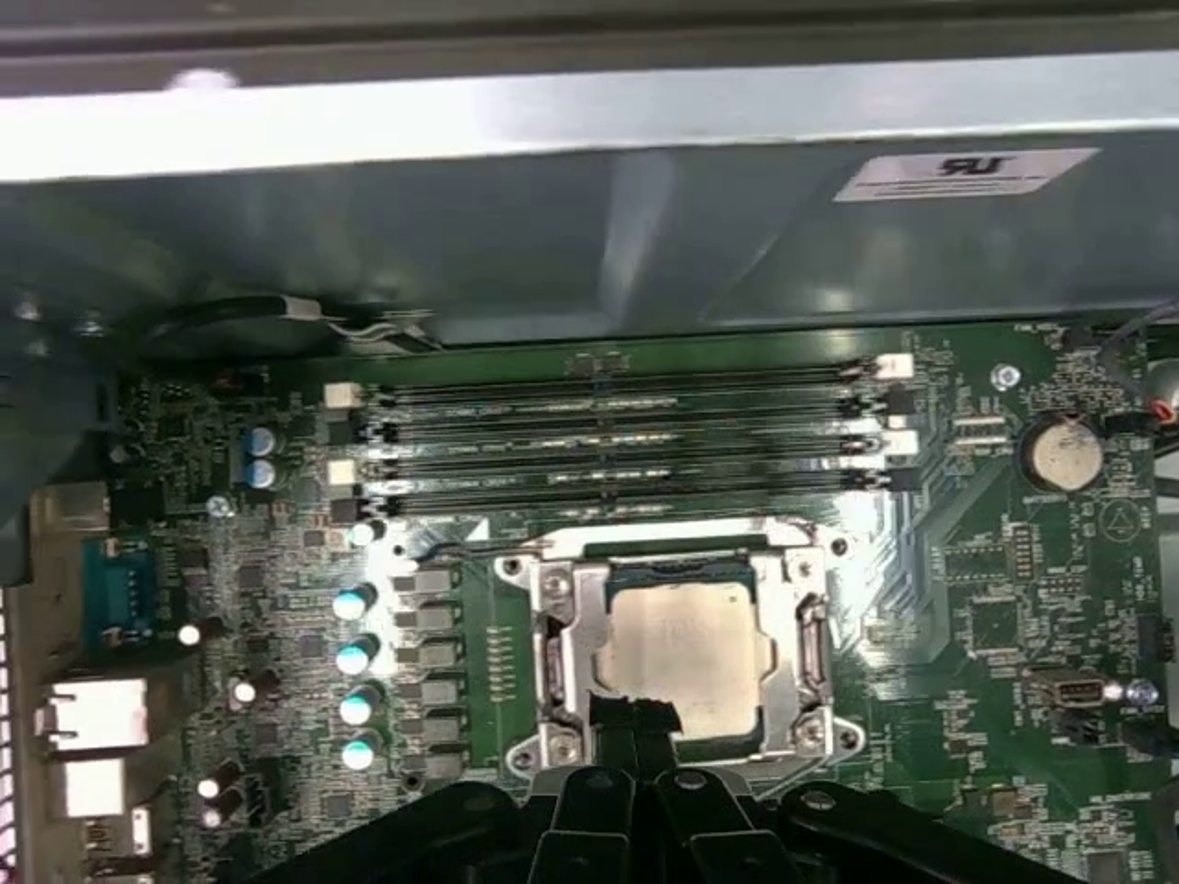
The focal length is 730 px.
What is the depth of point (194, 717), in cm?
21.0
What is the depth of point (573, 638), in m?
0.205
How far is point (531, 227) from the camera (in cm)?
12.4
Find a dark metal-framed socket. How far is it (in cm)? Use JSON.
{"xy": [555, 645], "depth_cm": 20.7}
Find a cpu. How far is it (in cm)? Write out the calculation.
Location: (686, 660)
Endpoints: (597, 660), (769, 660)
Size in pixels = 769 - 597 = 172 px
Real size ≈ 4.9 cm
Depth = focal length · real size / size in pixels = 730 · 4.9 / 172 = 20.8 cm
